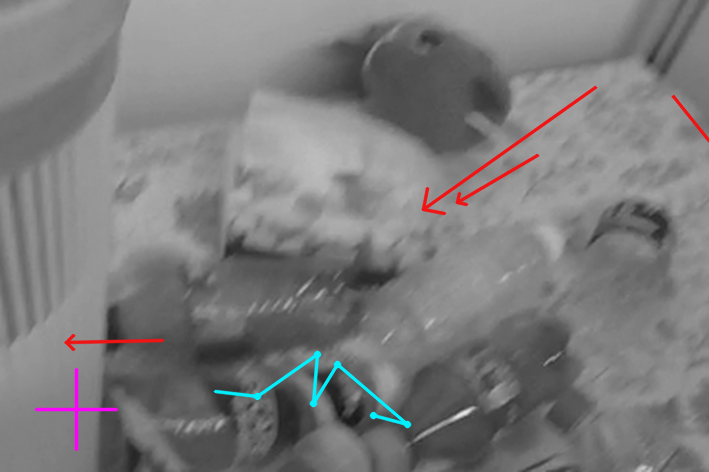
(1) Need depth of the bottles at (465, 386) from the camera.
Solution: Its depth is about 0.431 meters.
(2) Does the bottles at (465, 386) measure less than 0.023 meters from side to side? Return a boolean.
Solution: False
